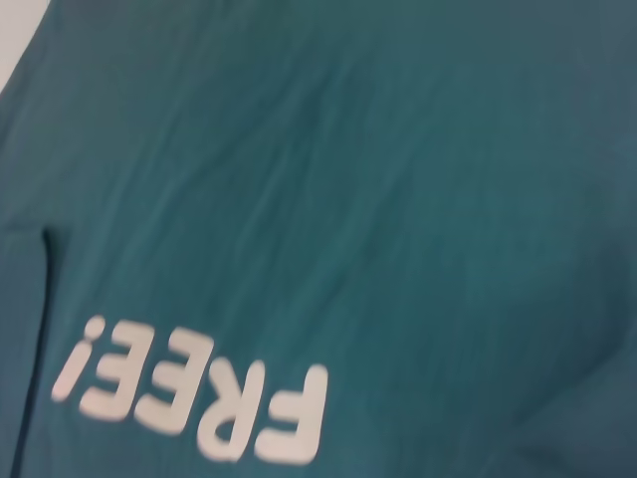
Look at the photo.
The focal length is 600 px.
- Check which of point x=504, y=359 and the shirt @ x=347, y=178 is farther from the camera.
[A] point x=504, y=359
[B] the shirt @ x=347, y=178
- B
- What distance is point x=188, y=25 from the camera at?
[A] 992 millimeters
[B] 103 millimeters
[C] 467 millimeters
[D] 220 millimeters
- C
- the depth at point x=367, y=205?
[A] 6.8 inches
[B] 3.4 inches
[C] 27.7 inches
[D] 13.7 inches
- D
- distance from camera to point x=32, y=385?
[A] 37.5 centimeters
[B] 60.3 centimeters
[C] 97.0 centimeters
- A
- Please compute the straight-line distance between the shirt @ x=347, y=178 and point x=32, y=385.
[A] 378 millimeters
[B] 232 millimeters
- B
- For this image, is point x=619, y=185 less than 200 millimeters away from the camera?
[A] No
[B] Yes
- A
